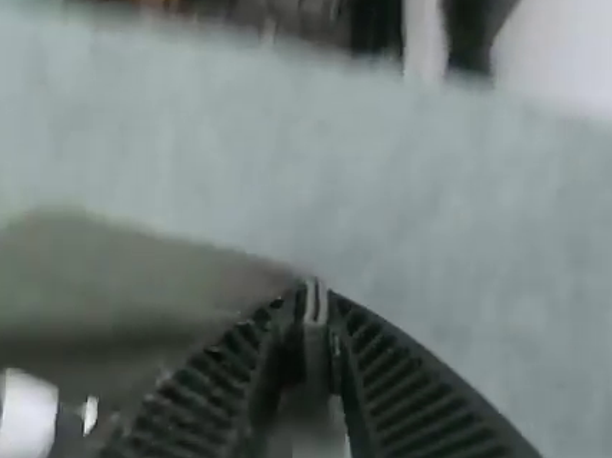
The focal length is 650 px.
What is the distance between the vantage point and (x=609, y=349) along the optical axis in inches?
12.39

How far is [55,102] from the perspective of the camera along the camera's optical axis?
1.136 ft

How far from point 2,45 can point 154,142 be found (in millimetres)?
96

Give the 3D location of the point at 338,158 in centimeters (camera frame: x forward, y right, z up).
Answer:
(35.2, 1.8, 3.9)

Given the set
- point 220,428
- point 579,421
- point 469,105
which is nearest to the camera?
point 220,428

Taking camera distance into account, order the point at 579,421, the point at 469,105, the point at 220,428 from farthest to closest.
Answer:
the point at 469,105 > the point at 579,421 > the point at 220,428

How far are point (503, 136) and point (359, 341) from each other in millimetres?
266

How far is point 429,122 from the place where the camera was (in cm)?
35.2

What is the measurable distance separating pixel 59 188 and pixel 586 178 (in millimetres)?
273

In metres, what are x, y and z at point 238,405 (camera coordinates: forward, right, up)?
(0.097, -0.010, -0.026)

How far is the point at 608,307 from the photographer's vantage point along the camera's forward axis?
0.32 m

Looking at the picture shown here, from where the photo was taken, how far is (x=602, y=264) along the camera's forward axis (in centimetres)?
32.8

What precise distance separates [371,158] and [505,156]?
0.237ft

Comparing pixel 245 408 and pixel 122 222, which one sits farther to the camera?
pixel 122 222

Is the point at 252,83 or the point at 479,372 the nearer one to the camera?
the point at 479,372

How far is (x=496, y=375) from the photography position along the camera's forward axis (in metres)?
0.31

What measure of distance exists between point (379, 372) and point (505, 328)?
0.755 feet

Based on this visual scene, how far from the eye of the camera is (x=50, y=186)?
0.33 m

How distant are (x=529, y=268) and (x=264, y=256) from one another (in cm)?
13.5

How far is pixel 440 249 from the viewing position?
1.079ft

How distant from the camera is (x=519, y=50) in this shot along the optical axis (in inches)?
29.99

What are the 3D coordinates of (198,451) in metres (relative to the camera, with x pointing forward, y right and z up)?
(0.088, -0.014, -0.029)

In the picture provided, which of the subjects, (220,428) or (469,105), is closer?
(220,428)
